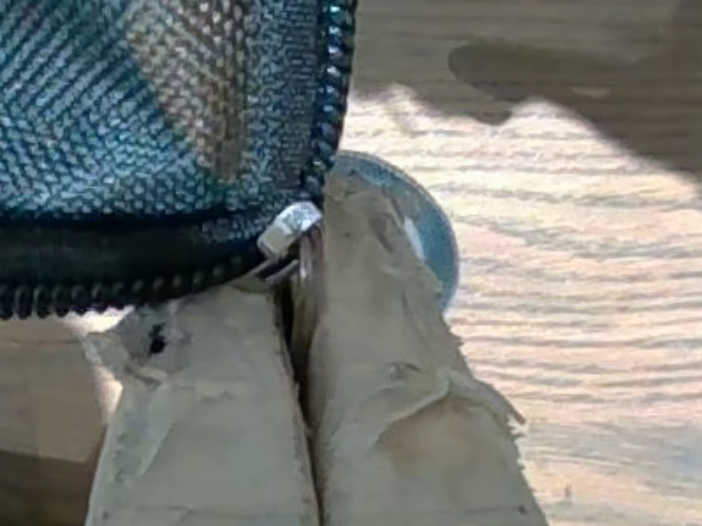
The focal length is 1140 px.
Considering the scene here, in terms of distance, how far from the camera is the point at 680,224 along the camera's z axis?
0.961ft

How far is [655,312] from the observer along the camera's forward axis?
1.011 feet

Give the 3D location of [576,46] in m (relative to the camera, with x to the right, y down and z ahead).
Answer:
(0.050, -0.049, 0.268)

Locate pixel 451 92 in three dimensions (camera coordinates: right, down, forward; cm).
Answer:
(2.2, -4.0, 27.7)

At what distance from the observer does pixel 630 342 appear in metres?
0.314

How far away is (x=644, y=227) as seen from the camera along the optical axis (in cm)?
29.4

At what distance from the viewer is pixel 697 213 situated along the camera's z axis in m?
0.291

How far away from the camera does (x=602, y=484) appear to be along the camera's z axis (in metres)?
0.344

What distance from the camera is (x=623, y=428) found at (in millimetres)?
331

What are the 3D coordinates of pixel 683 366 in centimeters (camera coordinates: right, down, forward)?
(8.6, 2.8, 31.7)

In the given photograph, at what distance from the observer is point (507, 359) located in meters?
0.319

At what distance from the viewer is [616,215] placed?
29.2 cm
